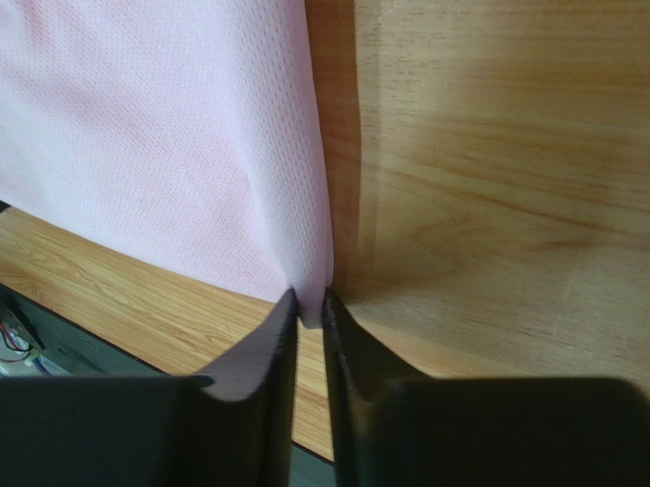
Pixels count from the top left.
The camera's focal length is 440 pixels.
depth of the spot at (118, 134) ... 149 millimetres
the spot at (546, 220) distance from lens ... 94 millimetres
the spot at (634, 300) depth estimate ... 95 millimetres
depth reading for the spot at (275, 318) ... 112 millimetres
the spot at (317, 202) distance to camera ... 119 millimetres
